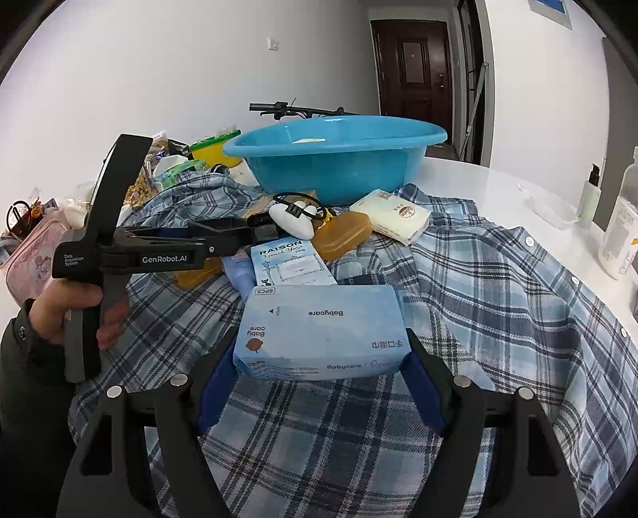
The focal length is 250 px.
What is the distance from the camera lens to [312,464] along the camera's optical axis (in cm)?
9.8

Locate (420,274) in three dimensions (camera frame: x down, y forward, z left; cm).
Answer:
(0.8, 19.9, -8.8)

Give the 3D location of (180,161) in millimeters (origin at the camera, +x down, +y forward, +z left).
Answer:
(-263, 504, 348)

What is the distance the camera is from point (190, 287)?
0.230 metres

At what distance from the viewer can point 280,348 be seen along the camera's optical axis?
0.302ft

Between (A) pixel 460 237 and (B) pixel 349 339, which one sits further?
(A) pixel 460 237

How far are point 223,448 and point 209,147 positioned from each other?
63.5 centimetres

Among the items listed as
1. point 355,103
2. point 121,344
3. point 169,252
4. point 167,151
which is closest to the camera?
point 169,252

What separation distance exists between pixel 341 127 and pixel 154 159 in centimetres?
56.0

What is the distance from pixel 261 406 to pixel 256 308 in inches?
2.91

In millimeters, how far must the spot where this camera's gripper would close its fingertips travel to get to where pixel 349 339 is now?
36

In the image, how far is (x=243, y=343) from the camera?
0.309 feet

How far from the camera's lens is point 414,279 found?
0.651 feet

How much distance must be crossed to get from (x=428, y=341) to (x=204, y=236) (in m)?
0.225

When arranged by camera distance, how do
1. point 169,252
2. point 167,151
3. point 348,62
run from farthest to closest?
point 348,62, point 167,151, point 169,252

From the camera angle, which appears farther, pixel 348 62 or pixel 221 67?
pixel 348 62

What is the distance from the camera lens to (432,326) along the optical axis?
150mm

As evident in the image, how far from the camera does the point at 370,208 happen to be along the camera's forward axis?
248mm

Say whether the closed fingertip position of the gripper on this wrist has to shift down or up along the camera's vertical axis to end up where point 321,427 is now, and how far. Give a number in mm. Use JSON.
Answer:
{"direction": "down", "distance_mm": 52}

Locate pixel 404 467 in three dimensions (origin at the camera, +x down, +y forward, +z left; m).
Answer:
(0.102, 0.086, -0.043)

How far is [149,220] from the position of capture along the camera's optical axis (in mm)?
318

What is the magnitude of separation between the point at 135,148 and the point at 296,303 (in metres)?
0.154

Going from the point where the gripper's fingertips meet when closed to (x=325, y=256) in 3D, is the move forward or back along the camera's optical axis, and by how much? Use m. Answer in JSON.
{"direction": "forward", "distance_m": 0.090}

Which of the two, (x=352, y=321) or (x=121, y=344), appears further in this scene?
(x=121, y=344)

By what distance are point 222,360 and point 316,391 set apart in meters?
0.071

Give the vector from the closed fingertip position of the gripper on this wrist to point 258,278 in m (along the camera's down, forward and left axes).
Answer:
(-0.026, 0.057, 0.047)

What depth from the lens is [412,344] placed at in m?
0.095
